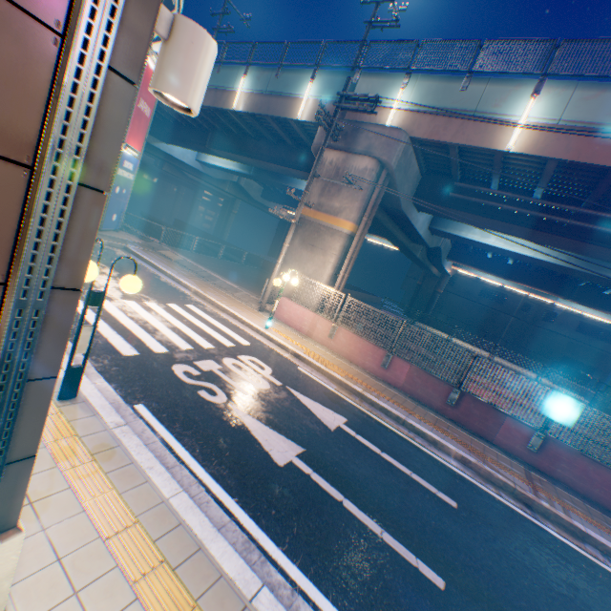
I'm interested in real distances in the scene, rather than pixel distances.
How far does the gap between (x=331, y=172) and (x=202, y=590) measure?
46.9 ft

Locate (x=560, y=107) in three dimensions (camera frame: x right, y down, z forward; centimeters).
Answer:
(875, -679, 1047)

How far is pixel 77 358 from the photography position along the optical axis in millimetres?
5742

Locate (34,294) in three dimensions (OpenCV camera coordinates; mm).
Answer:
(-1344, -55, 1518)

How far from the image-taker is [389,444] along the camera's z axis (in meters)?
7.27

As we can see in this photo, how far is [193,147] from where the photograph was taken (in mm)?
26453

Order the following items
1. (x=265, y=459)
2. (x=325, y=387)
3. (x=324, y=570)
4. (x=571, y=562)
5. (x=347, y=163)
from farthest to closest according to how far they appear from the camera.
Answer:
1. (x=347, y=163)
2. (x=325, y=387)
3. (x=571, y=562)
4. (x=265, y=459)
5. (x=324, y=570)

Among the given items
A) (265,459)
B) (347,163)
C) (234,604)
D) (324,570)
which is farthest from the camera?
(347,163)

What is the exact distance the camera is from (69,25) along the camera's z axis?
4.28 ft

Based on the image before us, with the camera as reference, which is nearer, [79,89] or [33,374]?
[79,89]

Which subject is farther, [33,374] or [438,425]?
[438,425]

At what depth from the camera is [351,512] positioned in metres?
4.76

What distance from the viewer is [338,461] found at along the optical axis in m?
5.86

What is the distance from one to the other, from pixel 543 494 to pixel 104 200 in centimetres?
1033

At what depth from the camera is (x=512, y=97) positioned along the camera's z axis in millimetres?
11195

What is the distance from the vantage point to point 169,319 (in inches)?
368

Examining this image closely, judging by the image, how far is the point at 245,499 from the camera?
4.22 meters

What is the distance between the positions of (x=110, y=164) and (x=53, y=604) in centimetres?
329

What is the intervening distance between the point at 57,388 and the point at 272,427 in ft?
11.8

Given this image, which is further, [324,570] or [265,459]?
[265,459]

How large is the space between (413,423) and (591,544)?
4.04 metres

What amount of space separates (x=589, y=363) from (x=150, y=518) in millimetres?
54754

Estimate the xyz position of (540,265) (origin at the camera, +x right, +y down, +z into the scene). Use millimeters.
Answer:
(14552, -2450, 18891)
